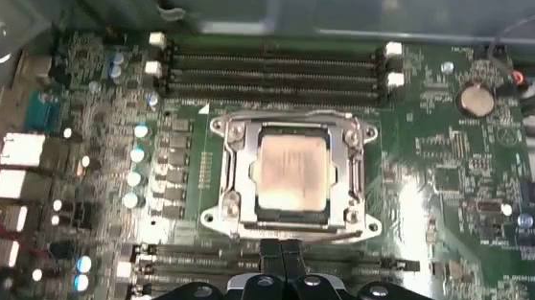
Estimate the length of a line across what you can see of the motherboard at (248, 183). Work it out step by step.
Actual size ≈ 29.7 cm
Edges: (1, 183), (534, 183)
Apparent size = 534 - 1 = 533 px
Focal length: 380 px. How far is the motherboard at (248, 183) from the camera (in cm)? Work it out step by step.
Distance from the camera = focal length × actual size / apparent size = 380 × 29.7 / 533 = 21.2 cm
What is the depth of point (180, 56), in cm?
24.8
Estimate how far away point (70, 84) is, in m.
0.246
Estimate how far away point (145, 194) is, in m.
0.223
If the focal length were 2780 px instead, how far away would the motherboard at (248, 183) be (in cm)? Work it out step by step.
Distance from the camera = focal length × actual size / apparent size = 2780 × 29.7 / 533 = 154.9 cm
